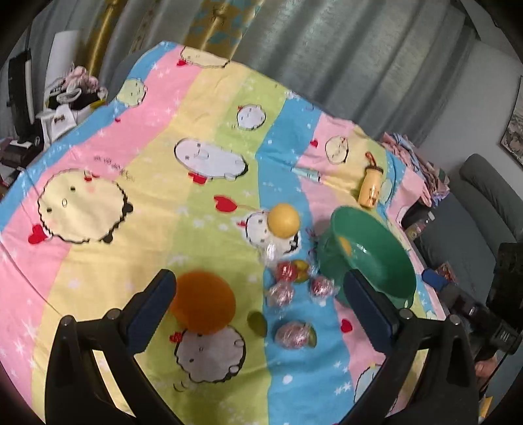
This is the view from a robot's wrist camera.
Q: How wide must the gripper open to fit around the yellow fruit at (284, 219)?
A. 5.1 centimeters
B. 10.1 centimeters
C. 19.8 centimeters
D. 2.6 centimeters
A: A
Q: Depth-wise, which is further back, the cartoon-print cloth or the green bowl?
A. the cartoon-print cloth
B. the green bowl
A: B
